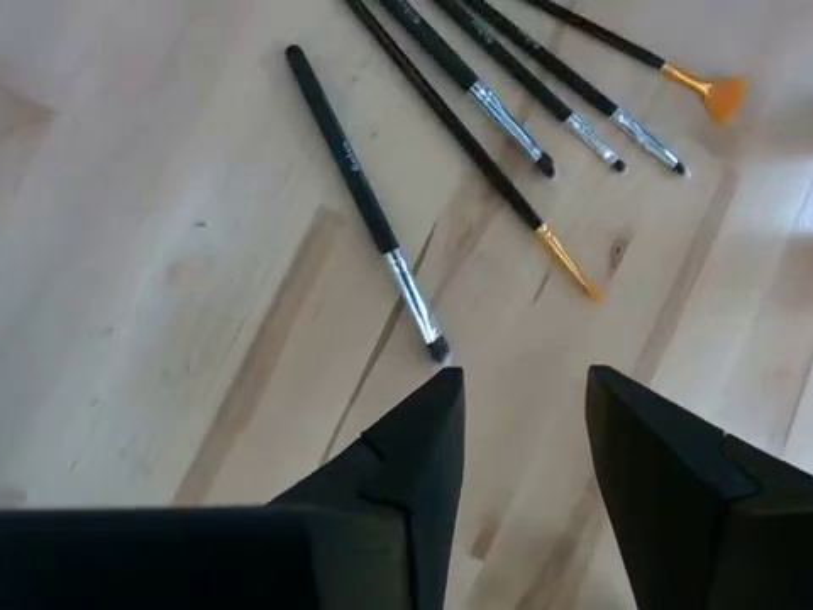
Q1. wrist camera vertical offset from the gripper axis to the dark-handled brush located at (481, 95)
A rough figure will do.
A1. Up by 0.06 metres.

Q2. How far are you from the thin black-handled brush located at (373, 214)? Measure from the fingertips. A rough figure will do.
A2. 0.13 metres.

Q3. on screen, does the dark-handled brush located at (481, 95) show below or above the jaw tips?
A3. Above.

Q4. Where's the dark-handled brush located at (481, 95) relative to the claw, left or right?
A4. Left.

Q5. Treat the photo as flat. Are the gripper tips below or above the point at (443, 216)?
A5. Below.

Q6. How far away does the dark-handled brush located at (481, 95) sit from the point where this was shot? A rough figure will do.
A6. 0.23 metres.

